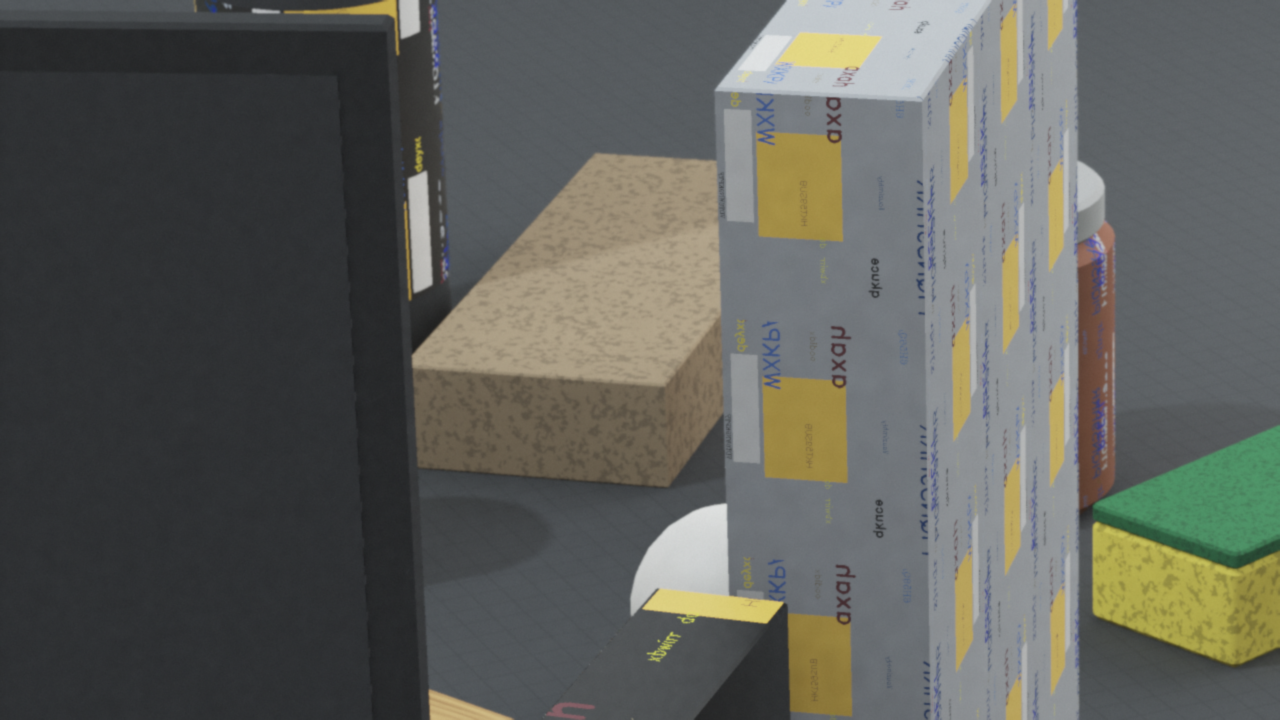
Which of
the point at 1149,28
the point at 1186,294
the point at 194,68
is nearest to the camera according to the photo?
the point at 194,68

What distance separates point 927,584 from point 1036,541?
0.498ft

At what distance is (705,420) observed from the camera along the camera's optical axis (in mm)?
1908

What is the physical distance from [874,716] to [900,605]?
0.109ft

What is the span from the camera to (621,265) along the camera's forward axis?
1.968 meters

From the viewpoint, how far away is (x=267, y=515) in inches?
37.50

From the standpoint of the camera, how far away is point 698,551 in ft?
5.437

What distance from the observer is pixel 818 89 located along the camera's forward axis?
1.336 meters

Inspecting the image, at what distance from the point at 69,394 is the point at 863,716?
47.9 centimetres

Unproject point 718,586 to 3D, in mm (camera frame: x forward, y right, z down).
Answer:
(1650, 24, 70)

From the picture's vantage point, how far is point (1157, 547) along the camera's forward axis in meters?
1.717

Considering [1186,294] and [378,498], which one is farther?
[1186,294]

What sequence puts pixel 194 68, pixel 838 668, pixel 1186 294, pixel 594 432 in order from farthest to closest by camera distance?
1. pixel 1186 294
2. pixel 594 432
3. pixel 838 668
4. pixel 194 68

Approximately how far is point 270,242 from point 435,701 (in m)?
0.667

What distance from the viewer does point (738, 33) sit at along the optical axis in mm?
2365

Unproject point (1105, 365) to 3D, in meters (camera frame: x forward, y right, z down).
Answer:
(1.816, 0.159, 0.002)

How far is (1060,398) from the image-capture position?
1.543 m

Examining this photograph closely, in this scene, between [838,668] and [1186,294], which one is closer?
[838,668]

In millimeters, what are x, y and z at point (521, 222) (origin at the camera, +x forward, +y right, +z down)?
(2136, -48, -55)

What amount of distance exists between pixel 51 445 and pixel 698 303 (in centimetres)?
98.2

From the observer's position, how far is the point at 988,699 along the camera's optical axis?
57.63 inches

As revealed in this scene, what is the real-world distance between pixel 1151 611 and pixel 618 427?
228 millimetres

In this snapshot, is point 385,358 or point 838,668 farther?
point 838,668
